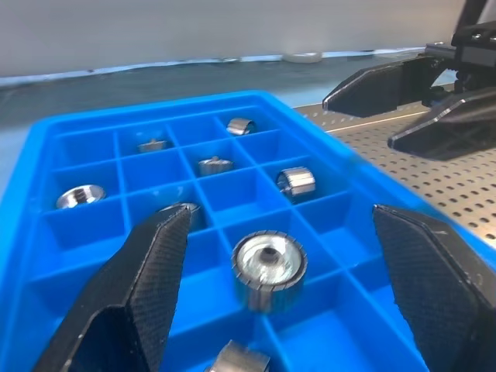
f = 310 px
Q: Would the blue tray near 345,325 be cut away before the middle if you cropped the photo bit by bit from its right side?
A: yes
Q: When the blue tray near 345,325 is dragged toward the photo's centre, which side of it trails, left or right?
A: right
